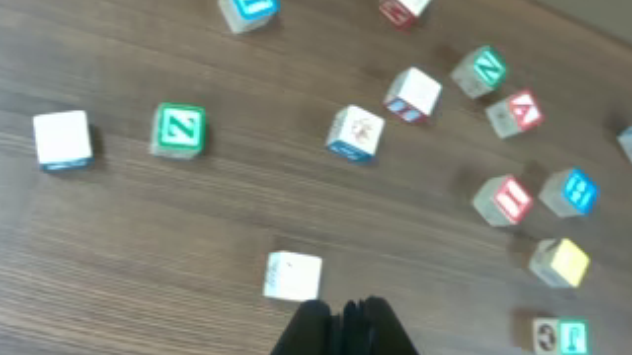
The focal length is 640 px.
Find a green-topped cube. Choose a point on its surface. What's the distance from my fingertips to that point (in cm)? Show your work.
Where the fingertips would meet: pixel (343, 330), depth ≈ 9.5 cm
Green-topped cube: pixel (178, 135), depth ≈ 42.7 cm
Ahead = object depth - fingertip depth = 42.7 - 9.5 = 33.2 cm
Right of the fingertips ≈ -11.3 cm
Down from the fingertips ≈ -1.3 cm
Distance = sqrt(ahead^2 + right^2 + down^2) = sqrt(33.2^2 + (-11.3)^2 + (-1.3)^2) = 35.1 cm
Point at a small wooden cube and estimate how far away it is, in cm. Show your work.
Location: (415, 89)
Edge pixels: (401, 116), (426, 75)
Size in the image = sqrt((426 - 401)^2 + (116 - 75)^2) = 48 px
Actual size ≈ 3.8 cm
Distance from the camera = focal length * actual size / size in the image = 640 * 3.8 / 48 = 50.7 cm
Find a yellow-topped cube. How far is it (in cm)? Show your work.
Location: (559, 261)
Edge pixels: (549, 284), (570, 242)
Size in the image = sqrt((570 - 549)^2 + (284 - 242)^2) = 47 px
Actual size ≈ 4.0 cm
Distance from the camera = focal length * actual size / size in the image = 640 * 4.0 / 47 = 54.5 cm
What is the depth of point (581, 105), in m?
0.616
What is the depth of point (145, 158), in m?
0.442
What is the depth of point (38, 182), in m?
0.411
